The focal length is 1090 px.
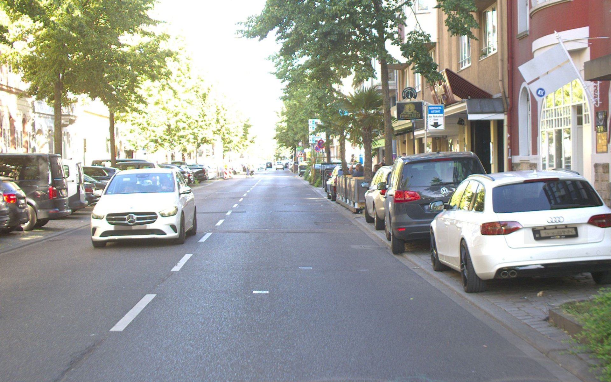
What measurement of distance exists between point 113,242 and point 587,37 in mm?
11604

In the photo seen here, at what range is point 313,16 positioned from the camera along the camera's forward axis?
29.6 metres

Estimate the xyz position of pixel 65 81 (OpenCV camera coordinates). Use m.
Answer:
(-8.51, -3.72, 38.90)

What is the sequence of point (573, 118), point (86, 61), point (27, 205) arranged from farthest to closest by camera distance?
point (86, 61), point (573, 118), point (27, 205)

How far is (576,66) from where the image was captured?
77.9 feet

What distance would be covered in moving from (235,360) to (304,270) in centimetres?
758

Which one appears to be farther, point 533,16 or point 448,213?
point 533,16

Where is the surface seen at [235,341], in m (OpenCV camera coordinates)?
(-0.59, 1.33, 9.46)

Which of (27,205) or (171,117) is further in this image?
(171,117)

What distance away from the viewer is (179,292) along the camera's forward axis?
13.3 meters

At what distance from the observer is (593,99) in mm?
25083

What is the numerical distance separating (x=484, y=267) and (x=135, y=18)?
26.4m

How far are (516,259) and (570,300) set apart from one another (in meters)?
0.74

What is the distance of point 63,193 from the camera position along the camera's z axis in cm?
2753

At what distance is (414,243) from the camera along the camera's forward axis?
1859cm

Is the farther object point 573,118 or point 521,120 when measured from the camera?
point 521,120

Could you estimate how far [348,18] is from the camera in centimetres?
2971

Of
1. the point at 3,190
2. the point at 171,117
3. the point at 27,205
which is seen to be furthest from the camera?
the point at 171,117

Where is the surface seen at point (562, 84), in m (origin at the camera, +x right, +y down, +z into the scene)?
(5.65, -2.22, 23.79)

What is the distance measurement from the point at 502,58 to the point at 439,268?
2040cm

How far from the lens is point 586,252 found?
12.1m

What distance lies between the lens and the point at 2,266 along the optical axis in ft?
58.2

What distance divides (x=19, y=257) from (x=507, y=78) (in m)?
18.8
